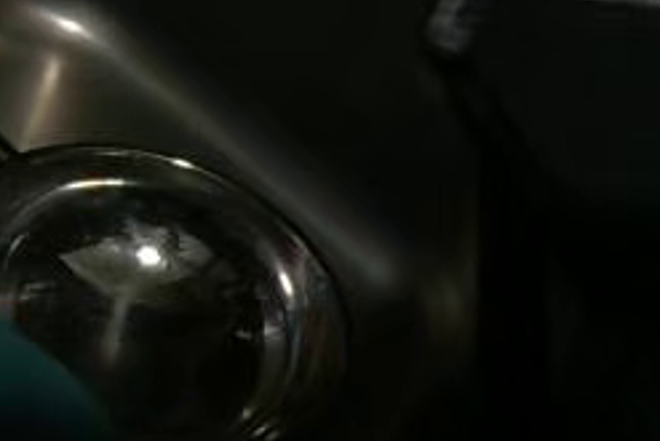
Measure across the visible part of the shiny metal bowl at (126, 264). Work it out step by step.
Real span ≈ 16.3 cm
Edges: (6, 162), (307, 418)
Span in the image = √((307 - 6)² + (418 - 162)²) = 395 px
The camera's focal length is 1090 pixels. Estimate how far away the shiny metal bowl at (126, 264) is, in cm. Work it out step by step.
Depth = focal length · real span / span in the image = 1090 · 16.3 / 395 = 45.0 cm
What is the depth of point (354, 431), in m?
0.505
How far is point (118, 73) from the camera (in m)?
0.568
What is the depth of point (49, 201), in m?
0.450
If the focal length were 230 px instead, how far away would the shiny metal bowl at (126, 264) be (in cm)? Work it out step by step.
Depth = focal length · real span / span in the image = 230 · 16.3 / 395 = 9.5 cm
